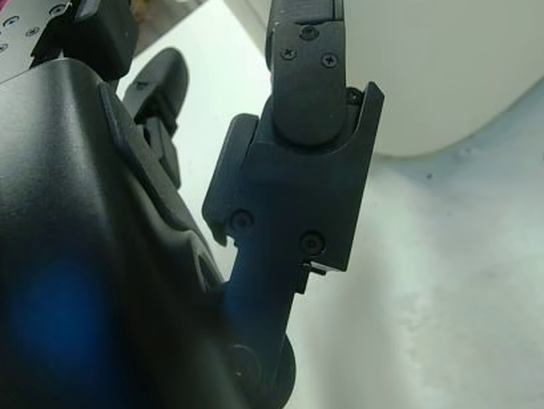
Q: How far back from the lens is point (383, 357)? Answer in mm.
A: approx. 161 millimetres
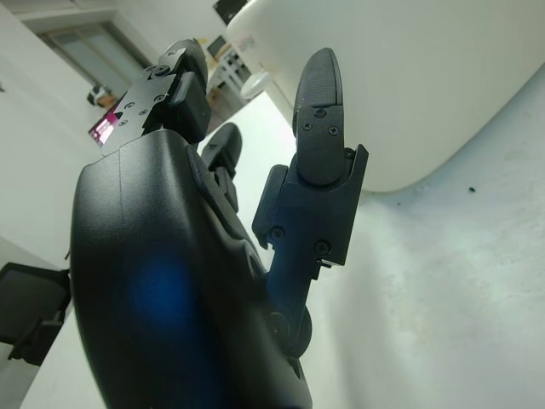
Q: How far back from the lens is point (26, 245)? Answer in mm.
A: approx. 1766 millimetres
